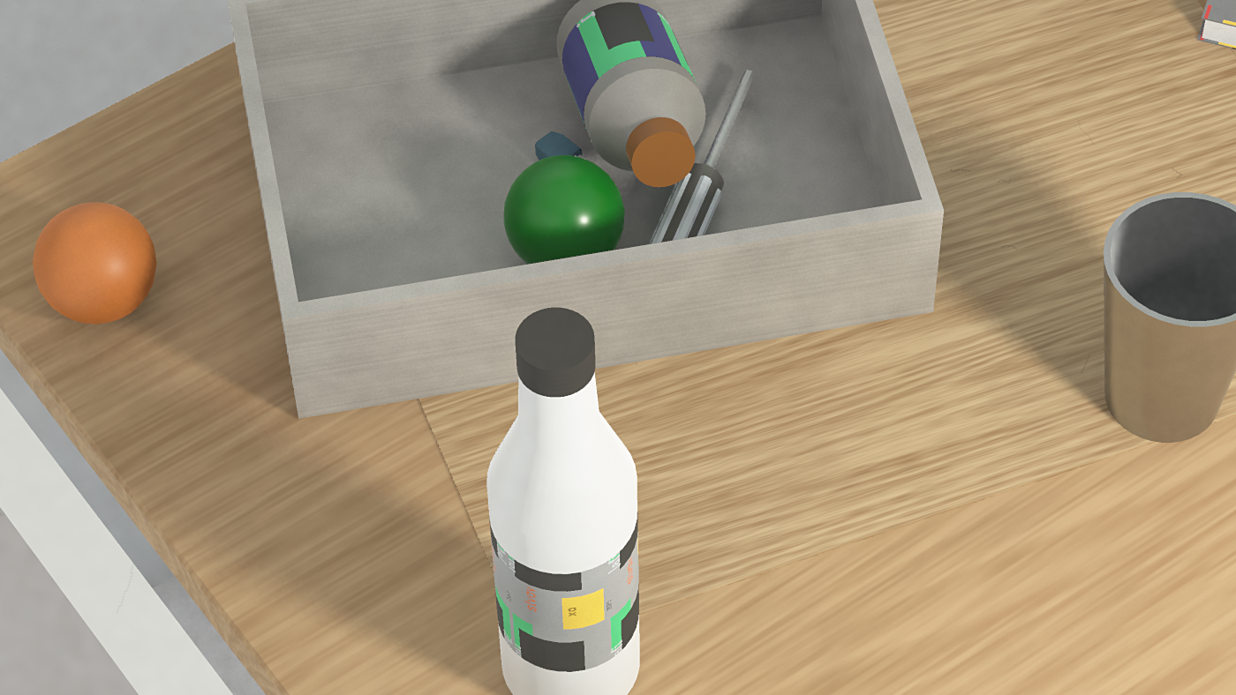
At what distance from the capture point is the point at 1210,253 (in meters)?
1.432

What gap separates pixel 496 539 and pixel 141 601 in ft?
1.442

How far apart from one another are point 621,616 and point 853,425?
0.190m

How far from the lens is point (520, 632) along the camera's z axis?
1331 mm

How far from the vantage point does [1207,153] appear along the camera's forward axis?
1.561m

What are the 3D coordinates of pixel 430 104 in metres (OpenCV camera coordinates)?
(-0.093, -0.120, 1.583)

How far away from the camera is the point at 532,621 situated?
1317 millimetres

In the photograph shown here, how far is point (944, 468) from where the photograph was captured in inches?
57.11

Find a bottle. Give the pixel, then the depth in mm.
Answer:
[632, 87], 1489 mm

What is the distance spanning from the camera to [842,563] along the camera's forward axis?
142.2 centimetres

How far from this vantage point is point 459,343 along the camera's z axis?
4.763 ft

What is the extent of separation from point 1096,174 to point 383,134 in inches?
13.68

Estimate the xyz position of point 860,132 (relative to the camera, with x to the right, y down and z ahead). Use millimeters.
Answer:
(118, -105, 1565)

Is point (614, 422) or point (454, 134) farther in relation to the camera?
point (454, 134)

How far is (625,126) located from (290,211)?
0.573 feet

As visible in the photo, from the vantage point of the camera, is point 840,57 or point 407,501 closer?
point 407,501

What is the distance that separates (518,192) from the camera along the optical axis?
1.486m

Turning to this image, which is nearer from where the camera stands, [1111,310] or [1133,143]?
[1111,310]
